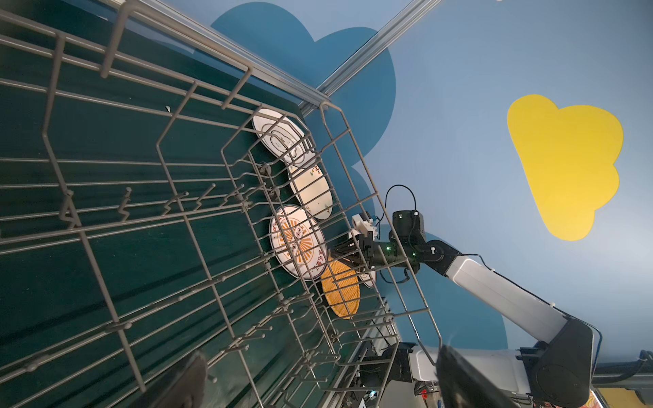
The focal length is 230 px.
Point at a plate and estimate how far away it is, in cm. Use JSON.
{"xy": [300, 227], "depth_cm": 56.1}
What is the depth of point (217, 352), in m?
0.33
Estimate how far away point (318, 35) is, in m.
0.58
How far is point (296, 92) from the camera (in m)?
0.67
